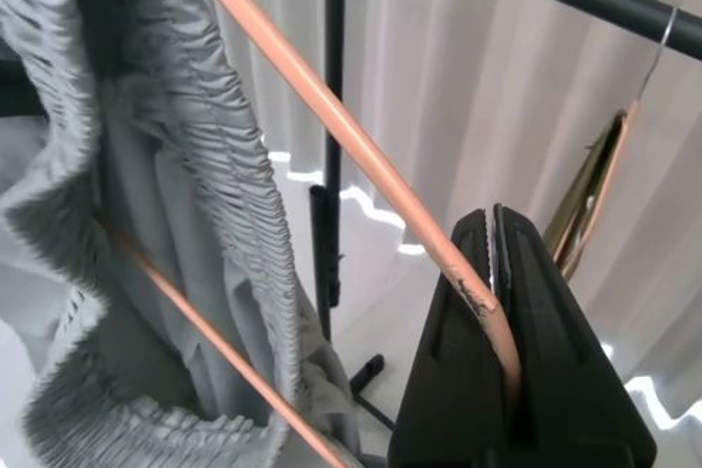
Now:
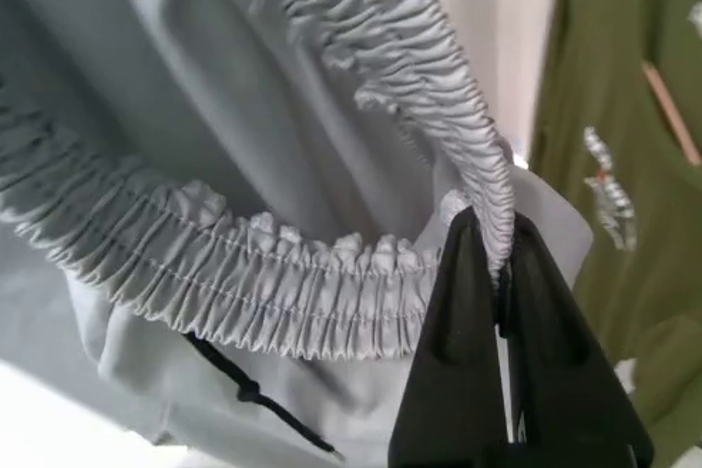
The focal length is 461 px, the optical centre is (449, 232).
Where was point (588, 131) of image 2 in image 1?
hidden
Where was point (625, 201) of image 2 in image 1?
hidden
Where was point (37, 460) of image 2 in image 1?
out of view
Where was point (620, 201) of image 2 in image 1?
hidden
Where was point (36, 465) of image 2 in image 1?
out of view
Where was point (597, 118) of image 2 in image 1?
hidden
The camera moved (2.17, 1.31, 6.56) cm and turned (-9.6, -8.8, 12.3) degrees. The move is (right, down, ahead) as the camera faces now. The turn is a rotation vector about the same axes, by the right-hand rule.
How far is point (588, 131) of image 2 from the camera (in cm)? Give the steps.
Same point in image 1: hidden, so can't triangulate
Estimated depth ≈ 47.4 cm
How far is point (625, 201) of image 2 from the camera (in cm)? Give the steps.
Same point in image 1: hidden, so can't triangulate
Estimated depth ≈ 45.5 cm
